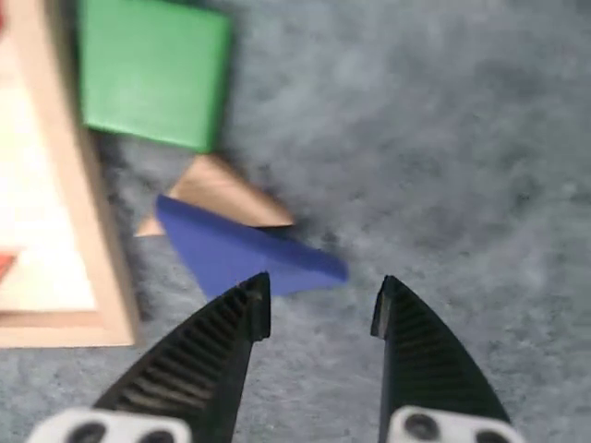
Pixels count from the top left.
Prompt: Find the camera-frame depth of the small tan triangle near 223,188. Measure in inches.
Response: It's 4.9 in away.

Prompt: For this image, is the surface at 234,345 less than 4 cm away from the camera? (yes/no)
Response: No

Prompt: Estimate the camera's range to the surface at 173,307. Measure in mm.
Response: I'd estimate 155 mm.

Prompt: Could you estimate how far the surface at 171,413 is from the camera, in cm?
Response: Looks like 7.7 cm.

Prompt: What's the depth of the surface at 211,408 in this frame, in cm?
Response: It's roughly 7.9 cm from the lens.

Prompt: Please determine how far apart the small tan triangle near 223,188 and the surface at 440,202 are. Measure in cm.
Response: Straight line: 6.7 cm.

